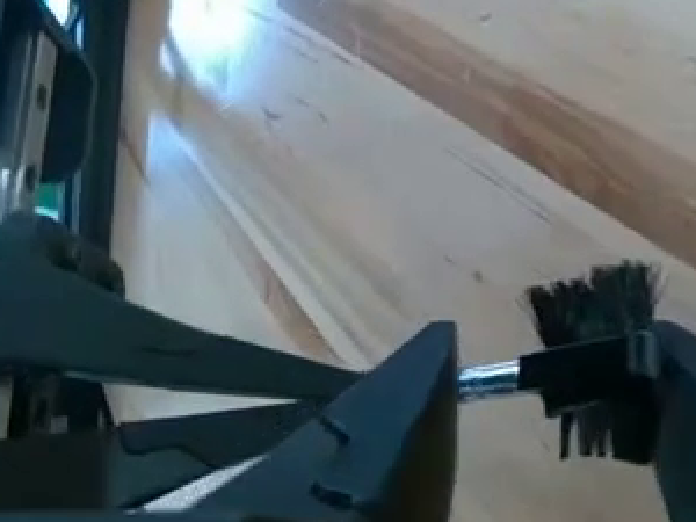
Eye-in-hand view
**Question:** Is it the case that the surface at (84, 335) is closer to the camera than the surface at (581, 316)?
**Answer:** No.

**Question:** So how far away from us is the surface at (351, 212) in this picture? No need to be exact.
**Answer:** Approximately 0.23 m.

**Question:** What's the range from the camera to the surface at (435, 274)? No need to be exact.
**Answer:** Approximately 0.19 m.

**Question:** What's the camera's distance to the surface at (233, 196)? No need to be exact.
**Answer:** Approximately 0.31 m.

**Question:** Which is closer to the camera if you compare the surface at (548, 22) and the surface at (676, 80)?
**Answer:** The surface at (676, 80).

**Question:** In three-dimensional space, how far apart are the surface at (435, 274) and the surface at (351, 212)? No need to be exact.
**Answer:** Approximately 0.05 m.

